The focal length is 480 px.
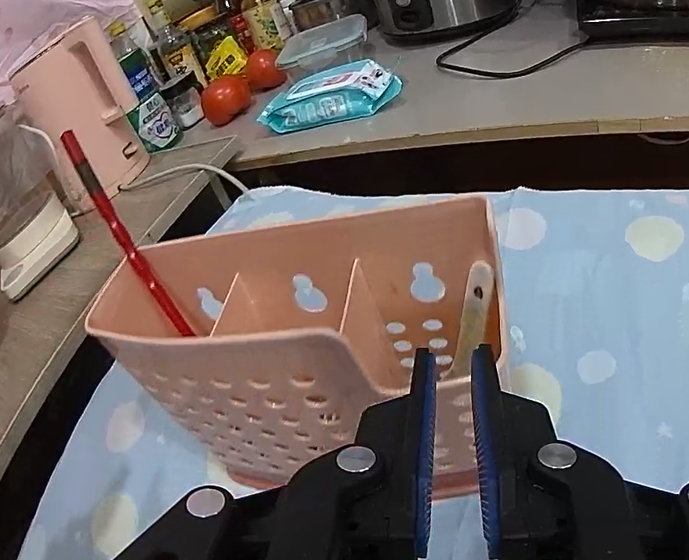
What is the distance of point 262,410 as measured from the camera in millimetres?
207

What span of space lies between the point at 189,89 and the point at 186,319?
0.696m

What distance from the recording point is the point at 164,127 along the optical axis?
781mm

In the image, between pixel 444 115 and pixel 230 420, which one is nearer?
pixel 230 420

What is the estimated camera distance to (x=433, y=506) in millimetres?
241

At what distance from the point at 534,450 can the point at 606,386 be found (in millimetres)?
213

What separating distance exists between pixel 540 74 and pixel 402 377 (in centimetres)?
45.1

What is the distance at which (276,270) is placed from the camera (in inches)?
9.22

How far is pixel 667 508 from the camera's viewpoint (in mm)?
57

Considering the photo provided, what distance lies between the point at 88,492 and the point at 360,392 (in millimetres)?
296

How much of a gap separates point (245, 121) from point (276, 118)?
14.1cm

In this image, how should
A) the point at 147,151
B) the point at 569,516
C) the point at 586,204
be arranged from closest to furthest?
the point at 569,516
the point at 586,204
the point at 147,151

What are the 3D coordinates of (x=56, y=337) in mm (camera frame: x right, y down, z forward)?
(-298, 62, 431)

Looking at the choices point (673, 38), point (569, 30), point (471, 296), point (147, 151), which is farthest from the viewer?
point (147, 151)

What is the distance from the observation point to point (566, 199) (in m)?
0.374

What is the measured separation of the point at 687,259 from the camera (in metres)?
0.282

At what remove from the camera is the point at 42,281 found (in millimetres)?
548

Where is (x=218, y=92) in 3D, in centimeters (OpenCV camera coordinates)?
(-22.1, -30.0, 74.9)

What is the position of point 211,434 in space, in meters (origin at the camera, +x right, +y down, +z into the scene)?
(-0.075, 0.083, 0.250)

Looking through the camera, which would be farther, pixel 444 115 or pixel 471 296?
pixel 444 115

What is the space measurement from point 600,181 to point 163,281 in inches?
18.04

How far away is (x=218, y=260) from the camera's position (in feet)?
0.785
